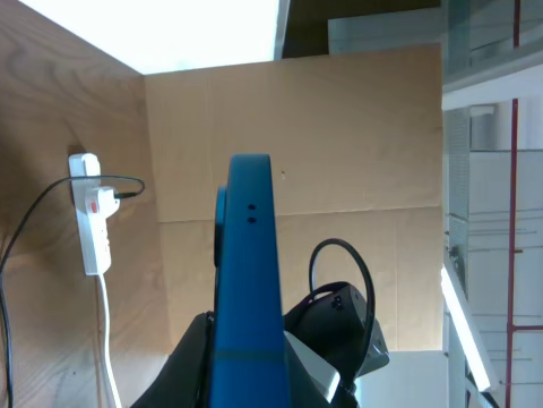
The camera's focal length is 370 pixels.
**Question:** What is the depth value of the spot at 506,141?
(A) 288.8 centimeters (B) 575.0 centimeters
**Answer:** A

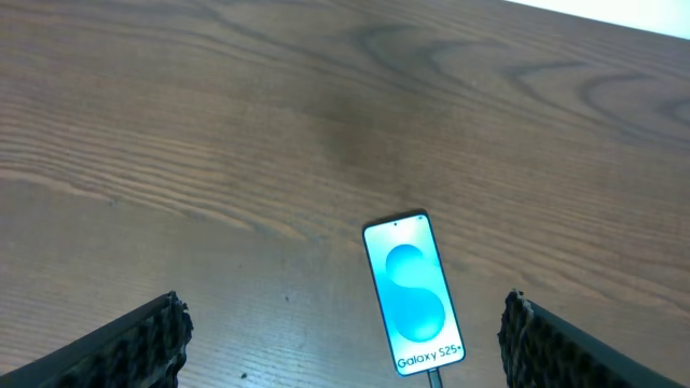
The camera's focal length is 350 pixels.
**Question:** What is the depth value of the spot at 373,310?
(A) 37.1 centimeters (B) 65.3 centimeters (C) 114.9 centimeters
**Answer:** A

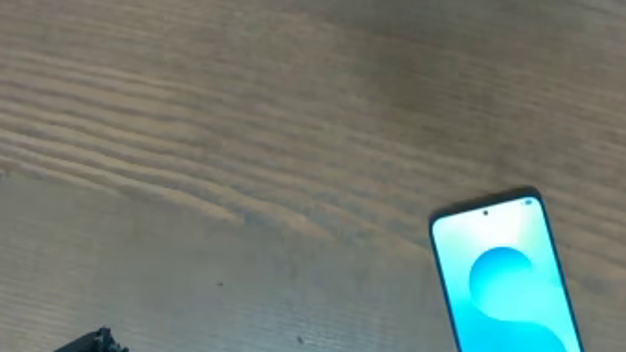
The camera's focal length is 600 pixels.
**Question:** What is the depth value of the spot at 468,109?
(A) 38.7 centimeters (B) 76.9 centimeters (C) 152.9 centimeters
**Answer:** A

